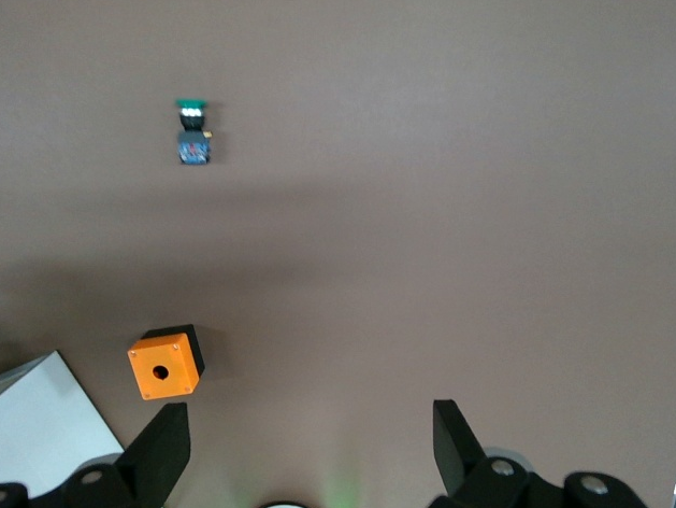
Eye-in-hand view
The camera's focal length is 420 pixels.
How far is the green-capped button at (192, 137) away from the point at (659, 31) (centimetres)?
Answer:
60.4 cm
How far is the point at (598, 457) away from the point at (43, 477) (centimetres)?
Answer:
83.4 cm
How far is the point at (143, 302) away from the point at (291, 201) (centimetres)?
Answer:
26.7 cm
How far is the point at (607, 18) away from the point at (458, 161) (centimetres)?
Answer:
24.9 cm
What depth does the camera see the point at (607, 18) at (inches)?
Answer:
20.4 in
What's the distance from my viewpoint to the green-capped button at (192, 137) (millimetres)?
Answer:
523 mm
